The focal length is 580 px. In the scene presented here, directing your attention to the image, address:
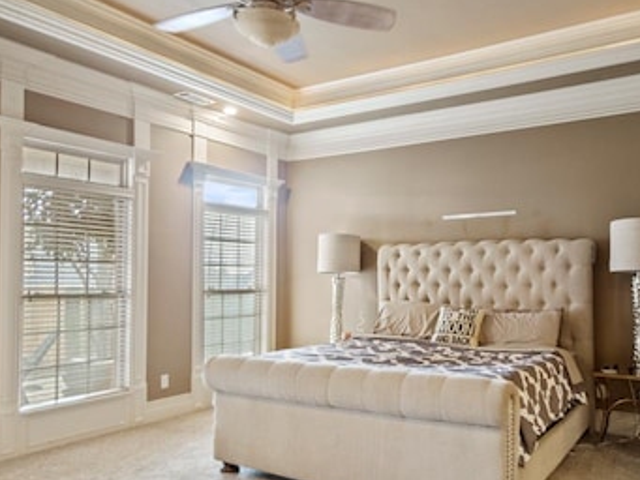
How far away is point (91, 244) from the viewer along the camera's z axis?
4.80 m

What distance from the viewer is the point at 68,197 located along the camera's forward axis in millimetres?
4673

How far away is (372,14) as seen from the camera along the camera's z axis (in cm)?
308

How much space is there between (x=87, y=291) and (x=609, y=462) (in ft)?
13.4

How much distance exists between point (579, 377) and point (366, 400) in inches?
76.5

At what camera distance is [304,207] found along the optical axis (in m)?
6.50

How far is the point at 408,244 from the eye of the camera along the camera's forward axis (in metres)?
5.57

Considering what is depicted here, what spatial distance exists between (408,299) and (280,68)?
2417 millimetres

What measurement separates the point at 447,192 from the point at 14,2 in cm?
363

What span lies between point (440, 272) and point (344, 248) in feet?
3.27

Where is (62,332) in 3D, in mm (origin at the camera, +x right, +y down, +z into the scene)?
(-1947, 722, 4616)

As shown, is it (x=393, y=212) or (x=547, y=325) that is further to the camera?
(x=393, y=212)

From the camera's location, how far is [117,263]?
4.96 meters

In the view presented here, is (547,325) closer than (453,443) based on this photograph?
No

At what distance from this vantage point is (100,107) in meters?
4.89

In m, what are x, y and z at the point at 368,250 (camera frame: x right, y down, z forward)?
(0.52, 0.11, 5.95)

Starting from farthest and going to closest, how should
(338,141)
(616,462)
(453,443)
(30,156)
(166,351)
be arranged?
(338,141), (166,351), (30,156), (616,462), (453,443)

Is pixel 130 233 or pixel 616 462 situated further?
pixel 130 233

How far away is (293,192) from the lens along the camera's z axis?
6602 mm

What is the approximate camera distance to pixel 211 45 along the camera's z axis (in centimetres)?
491

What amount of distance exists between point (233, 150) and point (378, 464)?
382 centimetres

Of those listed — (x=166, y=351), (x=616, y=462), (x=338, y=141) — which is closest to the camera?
(x=616, y=462)

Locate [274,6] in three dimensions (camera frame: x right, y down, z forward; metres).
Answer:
(-0.21, -1.16, 2.98)
